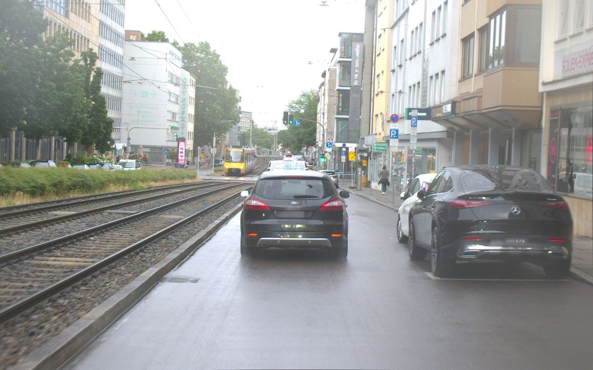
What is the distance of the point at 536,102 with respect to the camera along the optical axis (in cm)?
2657

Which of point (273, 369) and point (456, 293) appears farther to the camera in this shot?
point (456, 293)

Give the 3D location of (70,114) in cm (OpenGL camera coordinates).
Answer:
(-1501, 442, -7090)

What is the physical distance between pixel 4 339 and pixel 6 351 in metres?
0.81

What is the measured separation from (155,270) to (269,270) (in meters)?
2.05

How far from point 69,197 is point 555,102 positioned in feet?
62.2

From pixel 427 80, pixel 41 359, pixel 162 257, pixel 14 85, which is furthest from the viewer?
pixel 14 85

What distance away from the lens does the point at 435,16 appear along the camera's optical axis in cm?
4937

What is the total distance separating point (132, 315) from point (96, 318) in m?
1.18

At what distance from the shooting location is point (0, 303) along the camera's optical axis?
11.8 meters

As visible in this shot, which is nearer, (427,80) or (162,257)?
(162,257)

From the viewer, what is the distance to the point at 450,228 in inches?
565

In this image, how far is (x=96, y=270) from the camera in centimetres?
1443

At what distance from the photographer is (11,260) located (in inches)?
621

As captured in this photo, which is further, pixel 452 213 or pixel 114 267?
pixel 114 267

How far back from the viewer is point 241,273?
1490 cm

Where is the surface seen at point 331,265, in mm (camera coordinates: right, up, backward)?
(578, -1314, -16512)

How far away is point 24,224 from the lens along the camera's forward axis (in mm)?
25444

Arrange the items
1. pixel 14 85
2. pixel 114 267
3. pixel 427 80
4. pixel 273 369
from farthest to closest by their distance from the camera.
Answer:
pixel 14 85
pixel 427 80
pixel 114 267
pixel 273 369

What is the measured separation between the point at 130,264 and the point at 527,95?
543 inches

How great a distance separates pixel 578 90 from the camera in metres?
24.1

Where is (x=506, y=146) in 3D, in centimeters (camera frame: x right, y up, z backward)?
(673, 110, -3350)

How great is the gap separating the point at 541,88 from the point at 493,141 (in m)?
14.1
